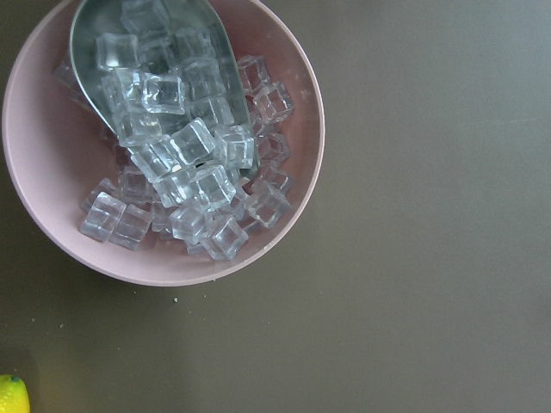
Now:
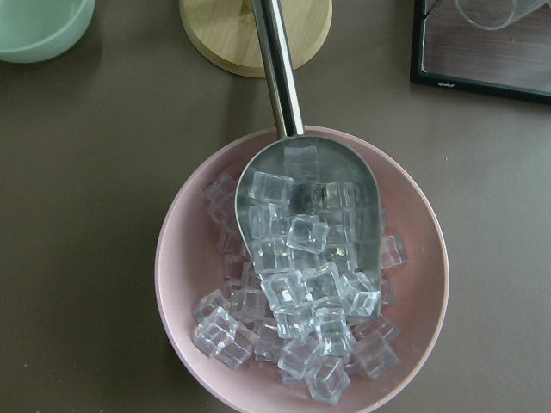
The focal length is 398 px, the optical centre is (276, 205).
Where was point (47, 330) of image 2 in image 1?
out of view
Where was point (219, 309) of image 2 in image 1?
[101, 194]
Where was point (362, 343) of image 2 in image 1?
[253, 197]
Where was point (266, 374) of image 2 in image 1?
[173, 250]
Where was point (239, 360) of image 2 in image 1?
[137, 240]
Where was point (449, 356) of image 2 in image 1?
[368, 201]
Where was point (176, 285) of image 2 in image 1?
[47, 178]
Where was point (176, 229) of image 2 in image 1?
[25, 118]
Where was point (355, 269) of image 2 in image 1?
[231, 123]
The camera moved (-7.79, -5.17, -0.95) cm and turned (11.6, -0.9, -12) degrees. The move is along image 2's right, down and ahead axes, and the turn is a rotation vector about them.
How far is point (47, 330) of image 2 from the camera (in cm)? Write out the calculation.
In image 1: out of view, so can't triangulate
Depth ≈ 33.8 cm
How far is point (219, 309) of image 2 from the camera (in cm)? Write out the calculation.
In image 1: (101, 194)
Lens distortion: small
Without the rotation = (101, 194) rotated by (-11.6, 0.9, 12) degrees = (105, 239)
Disparity in x = 105 - 219 = -114 px
Pixels from centre = 105 - 276 = -171 px
Depth = (focal length × move right - pixels from centre × move ahead) / disparity = (398 × (-7.79) - (-171) × (-0.95)) / (-114) = (-3100.42 - 162.45) / (-114) = -3262.87 / (-114) = 28.6 cm
